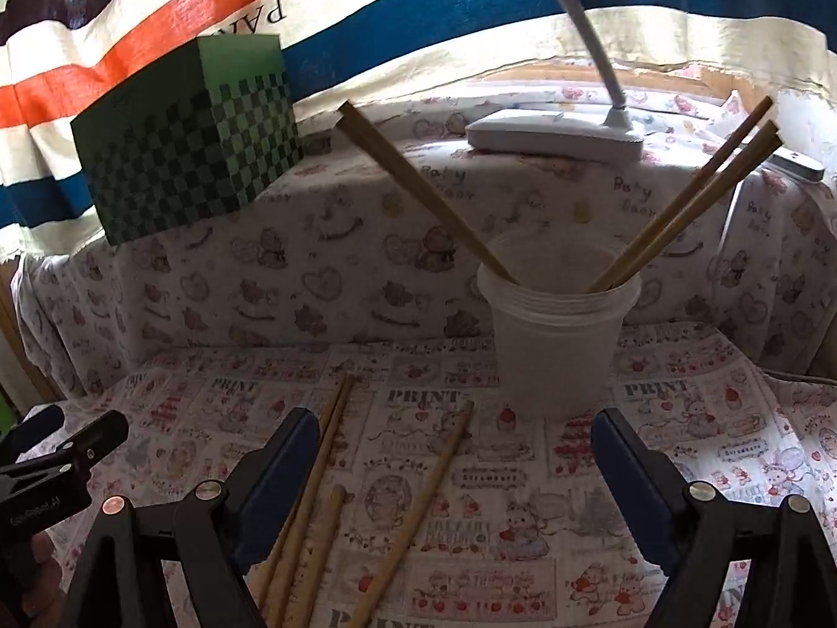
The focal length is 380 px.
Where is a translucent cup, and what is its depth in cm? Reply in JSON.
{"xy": [553, 333], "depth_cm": 19.1}
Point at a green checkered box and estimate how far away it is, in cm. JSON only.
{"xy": [183, 143], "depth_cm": 19.5}
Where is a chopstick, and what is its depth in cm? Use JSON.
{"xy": [365, 134], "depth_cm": 15.2}
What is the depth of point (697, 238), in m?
0.253
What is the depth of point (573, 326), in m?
0.185
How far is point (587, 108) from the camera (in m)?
0.305
